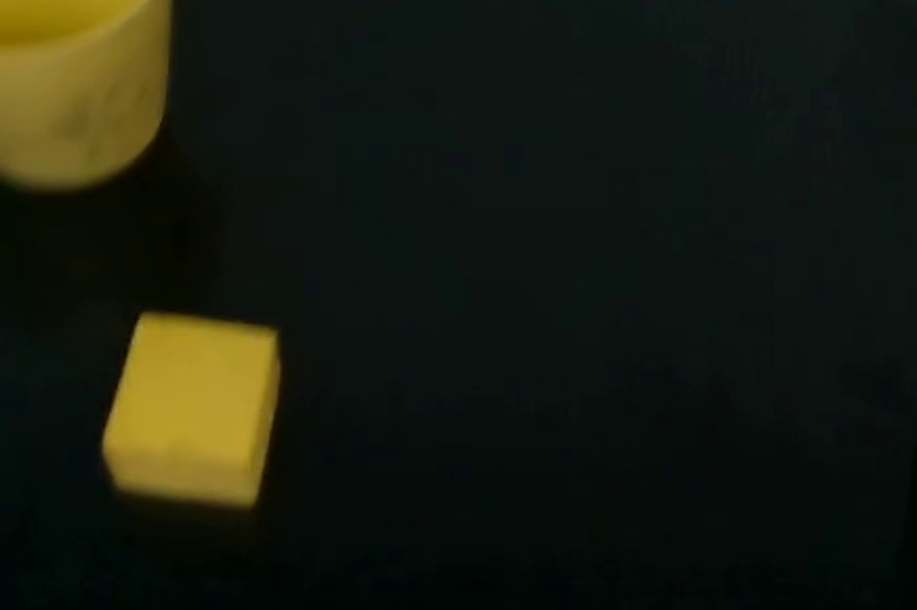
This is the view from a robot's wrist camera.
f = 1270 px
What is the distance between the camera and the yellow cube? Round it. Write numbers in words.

twelve inches

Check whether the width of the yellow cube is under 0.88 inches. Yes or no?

no

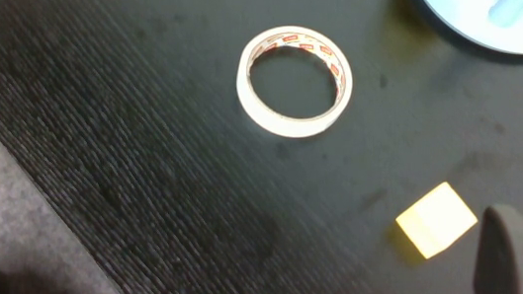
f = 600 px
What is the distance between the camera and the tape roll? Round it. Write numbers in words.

twenty inches

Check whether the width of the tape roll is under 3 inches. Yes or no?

no

